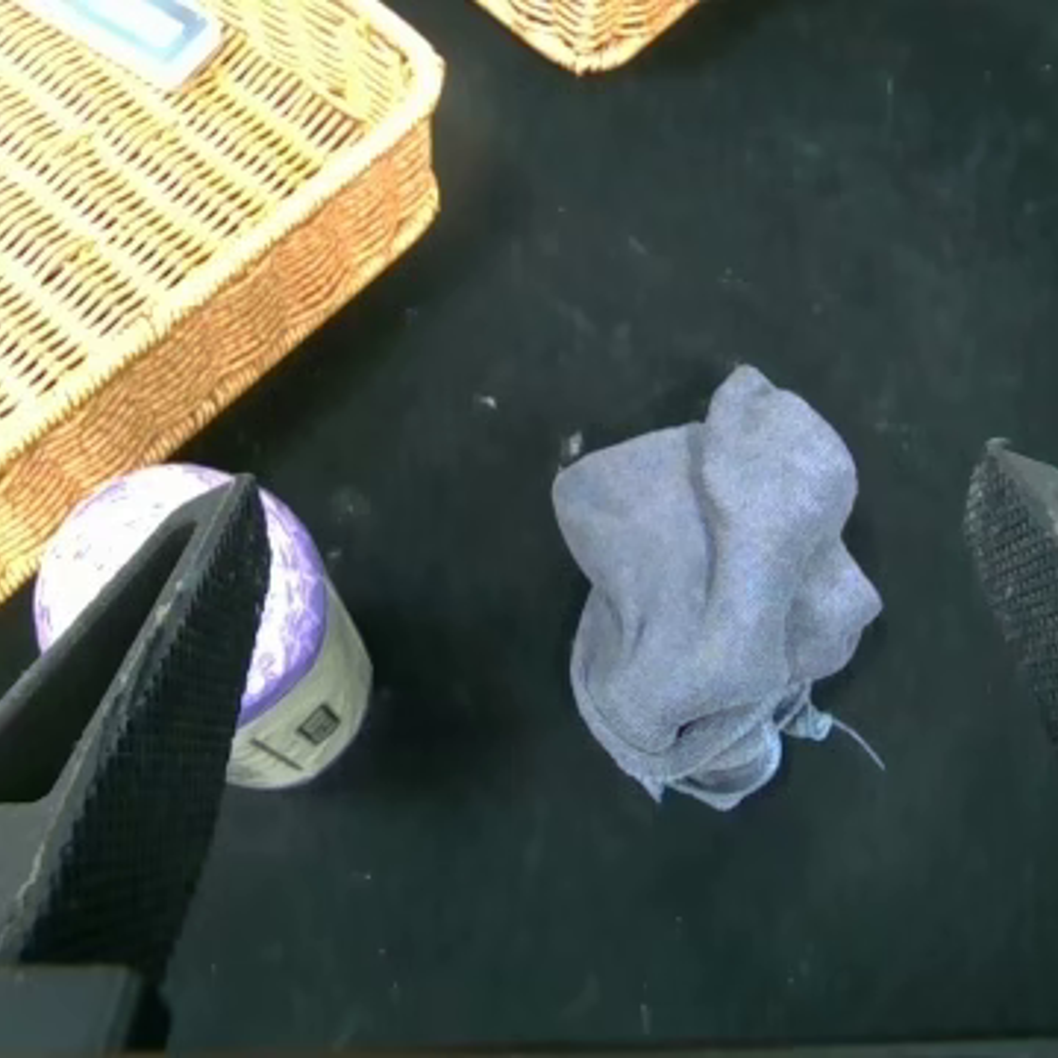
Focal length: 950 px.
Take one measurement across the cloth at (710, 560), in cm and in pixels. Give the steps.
Real size ≈ 11.8 cm
Edges: (685, 423), (753, 790)
Size in pixels = √((753 − 685)² + (790 − 423)²) = 373 px
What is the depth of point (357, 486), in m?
0.33
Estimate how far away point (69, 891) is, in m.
0.07
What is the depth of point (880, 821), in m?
0.31
